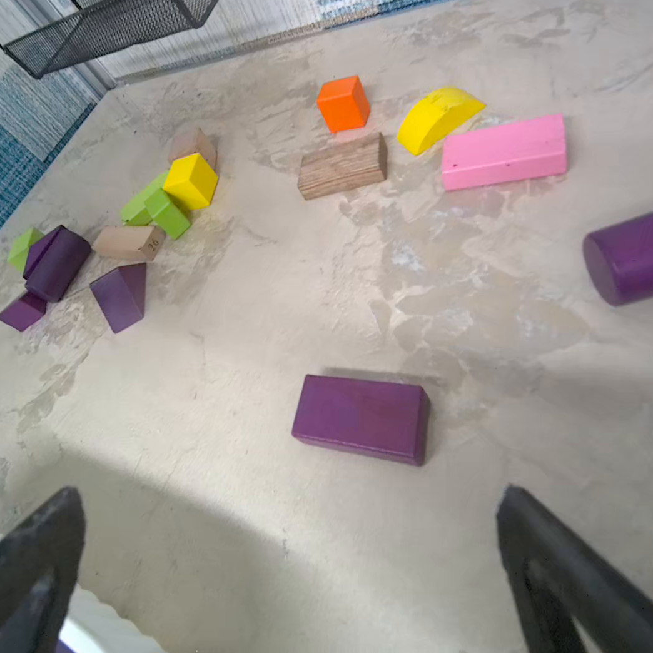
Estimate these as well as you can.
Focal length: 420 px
- If a detector's box slid from the purple brick seen at [368, 418] onto the purple wedge-like block seen at [117, 290] by mistake, did it slide right or left?
- Left.
- Putting the purple brick seen at [368, 418] and the purple wedge-like block seen at [117, 290] in a lunchbox without changing their sideways order in the image, on which side does the purple wedge-like block seen at [117, 290] end up: right or left?
- Left.
